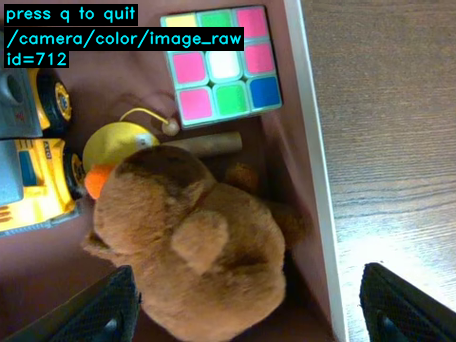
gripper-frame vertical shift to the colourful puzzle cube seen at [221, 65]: up: 0.051 metres
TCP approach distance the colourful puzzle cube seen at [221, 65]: 0.101 metres
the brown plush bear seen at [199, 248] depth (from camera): 0.140 metres
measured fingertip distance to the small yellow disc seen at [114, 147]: 0.143 metres
